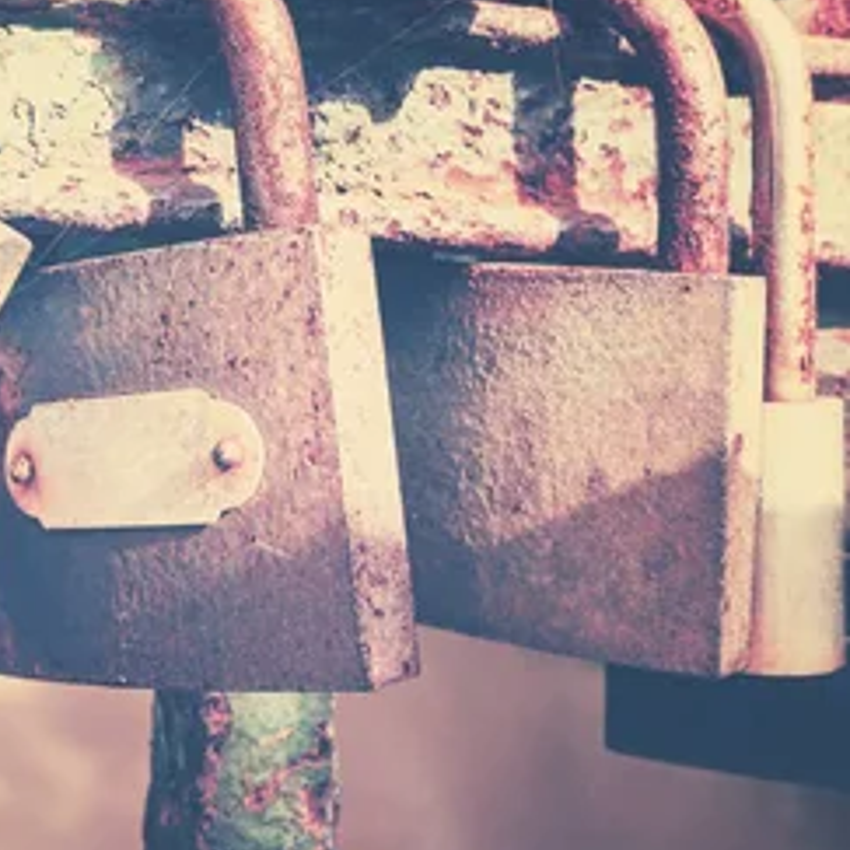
Q1. Is the metal bracket located at (134, 459) at less than 600 millimetres from the camera?
A1. yes

Q2. Quick one: depth of the padlock shackle located at (771, 162)? A rough figure will do. Say it as you would aloud.
A2. two hundred eighty-nine millimetres

Q3. Estimate depth: the small padlock located at (197, 411). A rough figure will do. Say it as you would aloud.
A3. two hundred forty-five millimetres

Q4. If I'm looking through this camera, how far away is the point at (166, 148)? A rough figure will do. Say it as you would aloud.
A4. two hundred seventy-one millimetres

Q5. What's the distance from my viewpoint to the point at (788, 561)? A rough figure will do. Say it as you would aloud.
A5. two hundred seventy-one millimetres

Q6. How distant is the small padlock located at (197, 411) from the padlock shackle located at (771, 162)? A rough figure will do. Say it as you would aloud.
A6. ninety-one millimetres

